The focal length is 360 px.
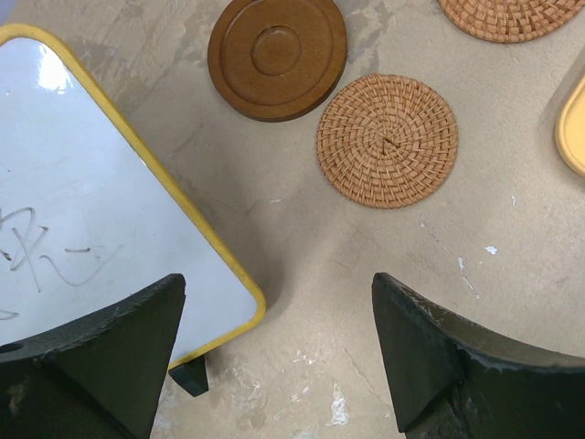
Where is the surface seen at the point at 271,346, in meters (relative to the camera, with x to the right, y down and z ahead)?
(-0.019, 0.093, 0.269)

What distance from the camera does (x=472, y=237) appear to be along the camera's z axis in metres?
0.245

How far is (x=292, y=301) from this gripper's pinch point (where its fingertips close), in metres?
0.124

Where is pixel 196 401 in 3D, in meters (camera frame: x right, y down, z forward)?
(-0.080, 0.141, 0.278)

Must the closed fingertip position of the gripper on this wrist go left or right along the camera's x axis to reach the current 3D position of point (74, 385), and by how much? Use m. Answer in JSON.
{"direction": "left", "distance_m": 0.038}

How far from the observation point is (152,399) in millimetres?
114

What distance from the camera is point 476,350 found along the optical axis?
0.071m

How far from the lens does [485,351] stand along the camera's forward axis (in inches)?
2.75

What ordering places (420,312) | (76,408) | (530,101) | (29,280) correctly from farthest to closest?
1. (530,101)
2. (29,280)
3. (420,312)
4. (76,408)

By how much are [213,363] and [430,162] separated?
0.729 feet

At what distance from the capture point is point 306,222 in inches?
10.57

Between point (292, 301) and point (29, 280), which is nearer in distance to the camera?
point (29, 280)

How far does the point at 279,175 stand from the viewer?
0.275 metres

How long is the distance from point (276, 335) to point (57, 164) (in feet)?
0.593

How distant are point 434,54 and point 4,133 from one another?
272 mm

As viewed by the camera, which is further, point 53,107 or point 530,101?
point 530,101

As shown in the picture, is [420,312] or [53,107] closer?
[420,312]

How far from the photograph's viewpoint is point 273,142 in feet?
0.908

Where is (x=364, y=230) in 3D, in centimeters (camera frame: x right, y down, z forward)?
(4.9, 0.6, 26.0)

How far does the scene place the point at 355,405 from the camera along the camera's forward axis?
0.254 metres

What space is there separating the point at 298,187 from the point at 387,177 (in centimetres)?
6.6

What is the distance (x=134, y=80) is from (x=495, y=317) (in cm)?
34.0

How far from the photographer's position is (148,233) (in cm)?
21.0

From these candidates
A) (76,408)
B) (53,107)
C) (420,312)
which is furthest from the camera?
(53,107)

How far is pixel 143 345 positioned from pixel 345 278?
0.174 metres

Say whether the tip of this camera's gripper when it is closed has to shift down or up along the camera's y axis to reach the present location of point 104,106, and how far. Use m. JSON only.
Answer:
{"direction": "up", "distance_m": 0.083}

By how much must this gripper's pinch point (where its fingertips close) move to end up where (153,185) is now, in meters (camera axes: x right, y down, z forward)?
(-0.072, -0.046, 0.050)
